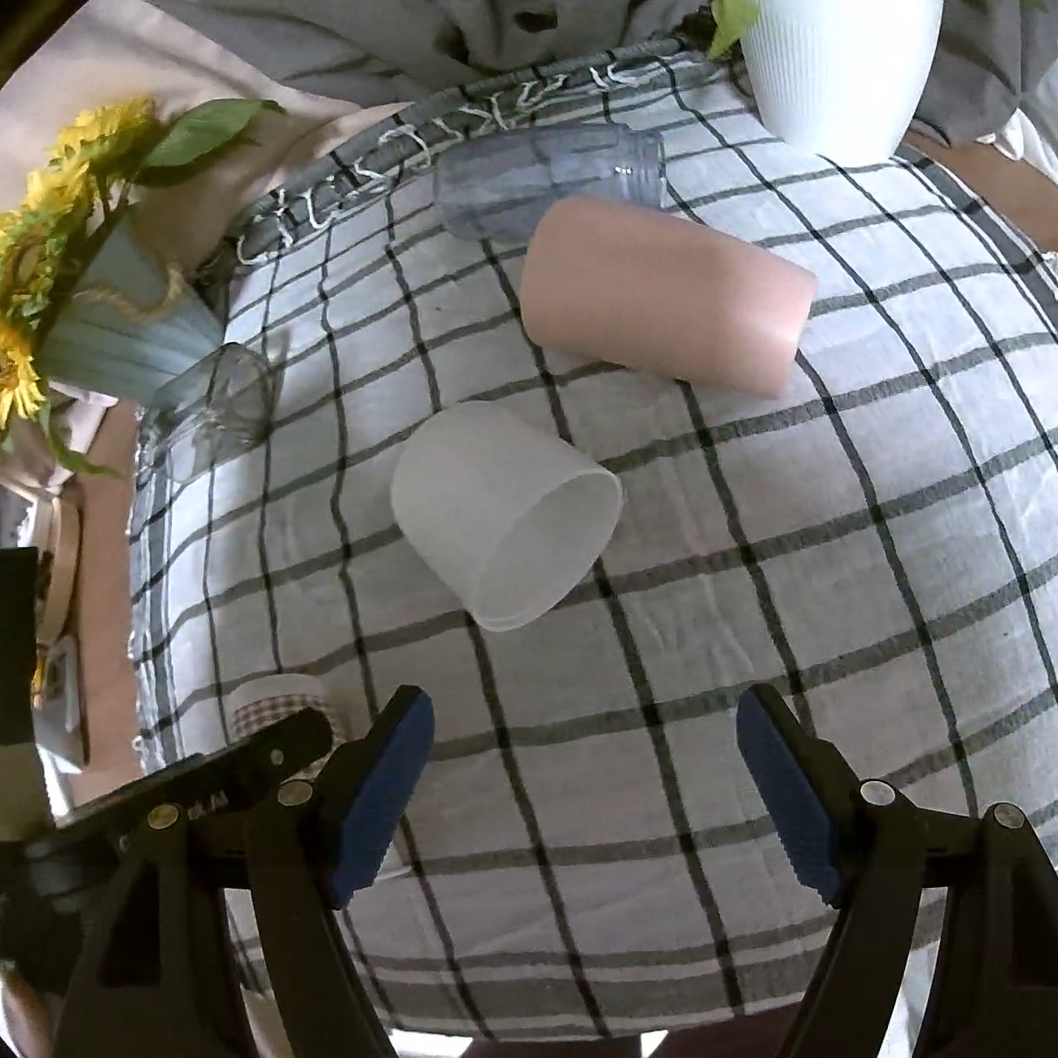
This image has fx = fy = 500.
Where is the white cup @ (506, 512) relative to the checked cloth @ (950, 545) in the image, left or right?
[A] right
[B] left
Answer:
[B] left
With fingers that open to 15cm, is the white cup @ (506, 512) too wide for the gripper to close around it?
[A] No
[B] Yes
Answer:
[A] No
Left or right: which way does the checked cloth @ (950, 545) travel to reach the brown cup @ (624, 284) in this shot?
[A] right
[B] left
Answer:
[B] left
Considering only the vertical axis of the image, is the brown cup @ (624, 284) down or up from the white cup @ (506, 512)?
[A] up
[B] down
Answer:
[A] up
